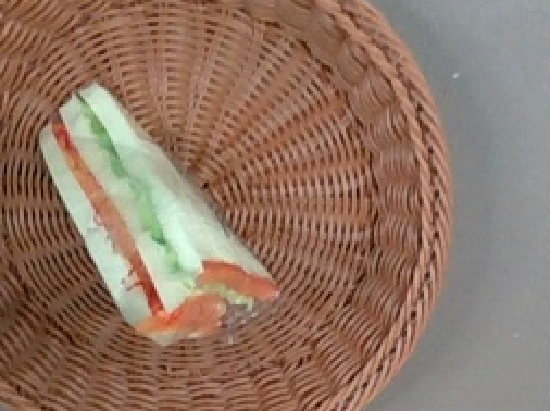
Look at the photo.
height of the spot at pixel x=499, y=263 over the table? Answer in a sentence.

Measured up from the table, the spot at pixel x=499, y=263 is at 0.000 metres.

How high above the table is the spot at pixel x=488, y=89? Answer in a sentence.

Relative to the table, the height of the spot at pixel x=488, y=89 is 0.000 metres.

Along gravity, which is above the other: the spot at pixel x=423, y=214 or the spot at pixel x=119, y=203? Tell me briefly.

The one that's higher is the spot at pixel x=119, y=203.

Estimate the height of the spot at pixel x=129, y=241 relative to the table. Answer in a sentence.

Relative to the table, the height of the spot at pixel x=129, y=241 is 0.091 metres.

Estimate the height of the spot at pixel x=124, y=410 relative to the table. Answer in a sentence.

Measured up from the table, the spot at pixel x=124, y=410 is at 0.032 metres.

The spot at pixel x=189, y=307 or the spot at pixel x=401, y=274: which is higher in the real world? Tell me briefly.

The one that's higher is the spot at pixel x=189, y=307.

